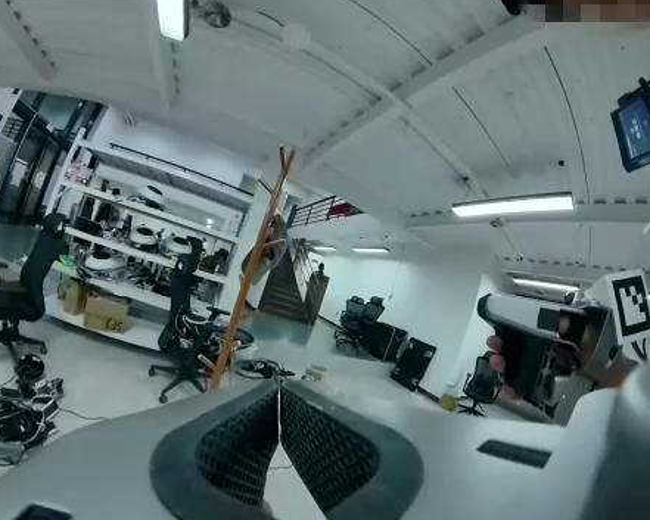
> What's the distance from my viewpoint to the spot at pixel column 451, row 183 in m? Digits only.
2.59
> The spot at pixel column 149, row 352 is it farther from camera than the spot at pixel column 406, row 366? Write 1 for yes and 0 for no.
0
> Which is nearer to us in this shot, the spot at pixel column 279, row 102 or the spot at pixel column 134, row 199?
spot at pixel column 134, row 199
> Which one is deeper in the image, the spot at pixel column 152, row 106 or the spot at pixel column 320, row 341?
spot at pixel column 320, row 341
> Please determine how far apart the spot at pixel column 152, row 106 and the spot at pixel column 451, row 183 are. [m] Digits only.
3.74
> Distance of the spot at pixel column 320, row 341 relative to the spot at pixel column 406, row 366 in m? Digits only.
1.77
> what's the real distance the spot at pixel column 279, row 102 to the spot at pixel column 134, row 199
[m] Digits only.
1.74
